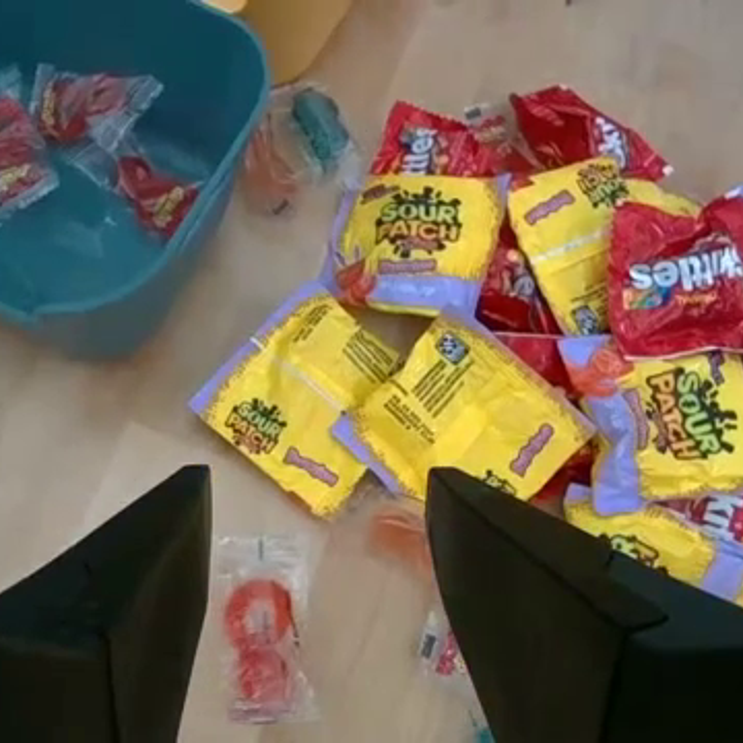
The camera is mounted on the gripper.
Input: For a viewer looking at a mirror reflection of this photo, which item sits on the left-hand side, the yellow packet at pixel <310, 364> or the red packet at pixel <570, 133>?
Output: The red packet
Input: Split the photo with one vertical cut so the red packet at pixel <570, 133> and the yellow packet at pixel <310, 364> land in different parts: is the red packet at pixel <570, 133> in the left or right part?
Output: Right
